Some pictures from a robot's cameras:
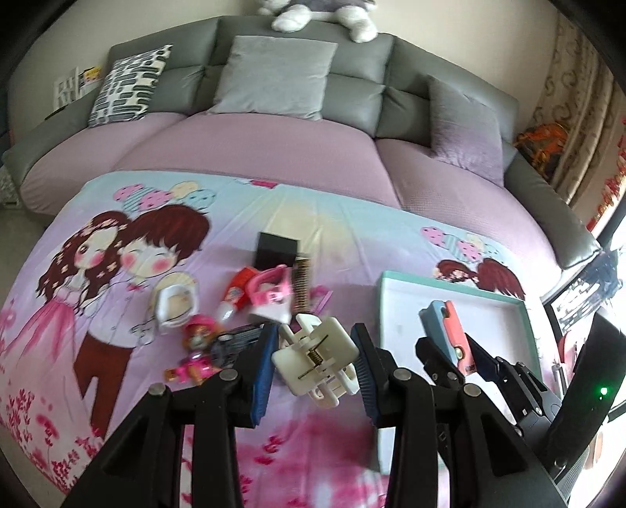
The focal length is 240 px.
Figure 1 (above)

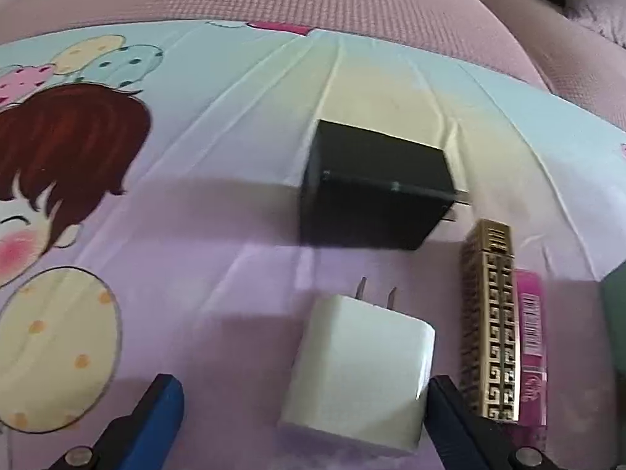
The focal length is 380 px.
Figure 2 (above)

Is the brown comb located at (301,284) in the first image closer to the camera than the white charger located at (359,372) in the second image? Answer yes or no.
No
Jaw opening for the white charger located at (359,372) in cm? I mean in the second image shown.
4.0 cm
